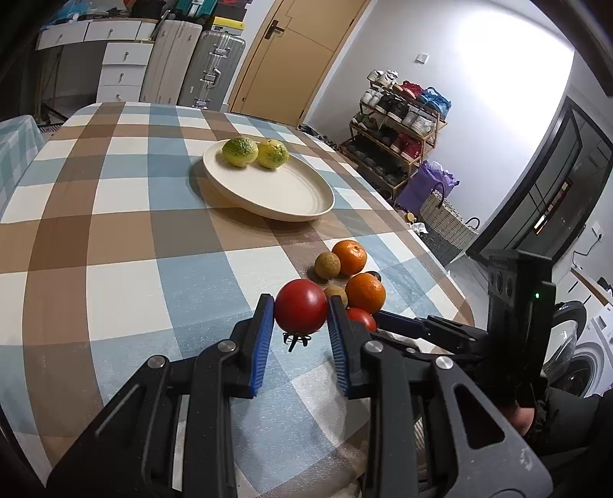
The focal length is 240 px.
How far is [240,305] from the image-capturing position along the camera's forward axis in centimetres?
18.3

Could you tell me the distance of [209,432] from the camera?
4.0 centimetres

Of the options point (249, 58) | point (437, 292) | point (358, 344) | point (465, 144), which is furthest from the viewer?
point (249, 58)

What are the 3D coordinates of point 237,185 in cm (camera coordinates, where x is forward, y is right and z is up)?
(30.2, -8.4, 7.2)

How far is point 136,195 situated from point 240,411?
0.232 metres

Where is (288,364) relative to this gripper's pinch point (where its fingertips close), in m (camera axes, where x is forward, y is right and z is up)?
(0.032, -0.009, -0.060)

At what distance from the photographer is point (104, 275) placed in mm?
136

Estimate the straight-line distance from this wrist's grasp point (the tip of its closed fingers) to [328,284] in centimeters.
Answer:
12.2

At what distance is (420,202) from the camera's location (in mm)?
1384

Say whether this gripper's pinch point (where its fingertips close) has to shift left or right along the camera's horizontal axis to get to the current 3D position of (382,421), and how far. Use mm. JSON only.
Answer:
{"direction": "right", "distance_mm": 21}

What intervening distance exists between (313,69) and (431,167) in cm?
173.0

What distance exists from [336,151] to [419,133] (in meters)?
0.716

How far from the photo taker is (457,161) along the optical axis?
140.3 cm

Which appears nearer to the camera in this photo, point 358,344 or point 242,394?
point 242,394

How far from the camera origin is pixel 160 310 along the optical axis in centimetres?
14.6

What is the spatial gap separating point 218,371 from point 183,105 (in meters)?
1.855

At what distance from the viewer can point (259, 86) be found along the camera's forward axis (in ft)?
6.571

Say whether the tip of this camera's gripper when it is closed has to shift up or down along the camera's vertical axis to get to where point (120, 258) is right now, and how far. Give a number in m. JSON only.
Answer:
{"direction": "up", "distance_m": 0.019}

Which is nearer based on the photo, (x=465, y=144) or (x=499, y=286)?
(x=499, y=286)

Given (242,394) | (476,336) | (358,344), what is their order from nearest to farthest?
1. (242,394)
2. (358,344)
3. (476,336)

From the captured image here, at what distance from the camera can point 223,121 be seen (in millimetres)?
481

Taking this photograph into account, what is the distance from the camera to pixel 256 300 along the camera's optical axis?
0.194 metres

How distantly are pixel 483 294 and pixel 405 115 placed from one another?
1.720 meters

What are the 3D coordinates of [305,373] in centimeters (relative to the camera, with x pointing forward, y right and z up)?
(16.1, 0.4, -10.3)

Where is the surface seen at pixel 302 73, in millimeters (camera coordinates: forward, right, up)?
(2082, 21, 1794)

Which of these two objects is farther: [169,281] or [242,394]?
[169,281]

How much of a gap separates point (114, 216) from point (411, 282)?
0.391 m
